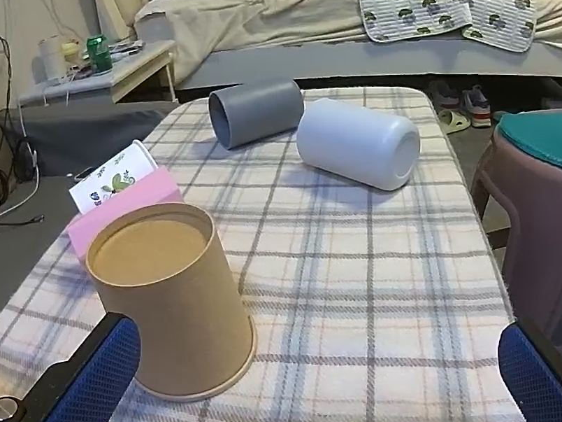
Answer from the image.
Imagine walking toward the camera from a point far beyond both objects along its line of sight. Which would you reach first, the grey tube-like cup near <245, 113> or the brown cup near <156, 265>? the grey tube-like cup
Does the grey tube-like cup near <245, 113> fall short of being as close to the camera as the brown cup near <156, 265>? yes
